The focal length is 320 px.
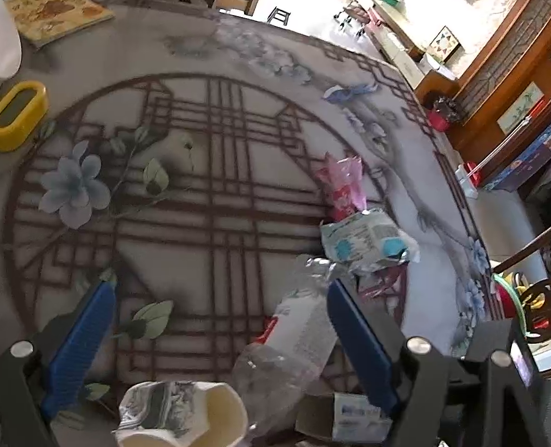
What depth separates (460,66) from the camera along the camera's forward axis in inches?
90.98

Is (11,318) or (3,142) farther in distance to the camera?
(3,142)

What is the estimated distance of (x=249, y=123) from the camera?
1.240 ft

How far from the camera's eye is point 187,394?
15.7 cm

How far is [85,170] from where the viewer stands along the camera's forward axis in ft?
0.856

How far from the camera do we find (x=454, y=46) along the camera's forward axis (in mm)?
2315

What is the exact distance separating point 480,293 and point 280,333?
0.379m

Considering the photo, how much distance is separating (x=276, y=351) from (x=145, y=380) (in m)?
0.100

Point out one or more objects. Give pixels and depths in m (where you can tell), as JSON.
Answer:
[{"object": "yellow holder", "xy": [16, 121], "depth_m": 0.218}, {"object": "book", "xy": [52, 11], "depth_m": 0.339}, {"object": "patterned table", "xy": [224, 194], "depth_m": 0.313}, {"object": "clear plastic bottle", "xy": [291, 338]}, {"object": "white-blue wrapper", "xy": [364, 240], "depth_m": 0.294}, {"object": "crushed paper cup", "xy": [183, 421], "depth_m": 0.151}]

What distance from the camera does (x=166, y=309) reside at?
23.9 cm

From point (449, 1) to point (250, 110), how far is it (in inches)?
131.18

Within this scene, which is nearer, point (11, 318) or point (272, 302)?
point (11, 318)

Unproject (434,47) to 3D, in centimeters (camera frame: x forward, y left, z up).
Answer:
(253.6, -166.0, 166.4)

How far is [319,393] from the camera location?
0.256 m

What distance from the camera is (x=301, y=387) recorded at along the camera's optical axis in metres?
0.210

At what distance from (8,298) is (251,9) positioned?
2.196 metres

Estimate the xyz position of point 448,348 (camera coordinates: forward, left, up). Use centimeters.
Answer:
(34.0, -22.5, -15.9)

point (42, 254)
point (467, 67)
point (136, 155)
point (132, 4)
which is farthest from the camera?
point (467, 67)
